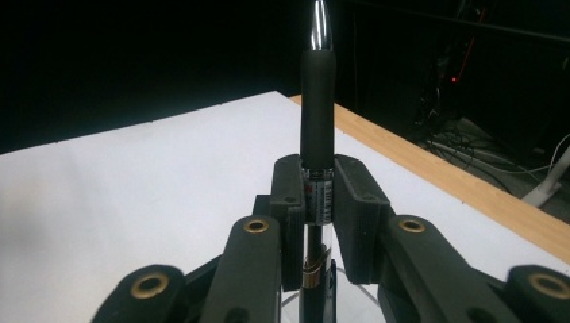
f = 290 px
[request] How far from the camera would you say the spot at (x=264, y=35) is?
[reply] 1103 millimetres
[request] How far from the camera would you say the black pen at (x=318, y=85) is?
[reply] 102 millimetres
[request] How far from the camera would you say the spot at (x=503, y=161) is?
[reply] 1732 millimetres
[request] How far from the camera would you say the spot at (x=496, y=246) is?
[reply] 301 millimetres
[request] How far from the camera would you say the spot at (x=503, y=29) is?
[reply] 895 millimetres
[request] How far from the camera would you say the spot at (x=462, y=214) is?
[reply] 337 millimetres
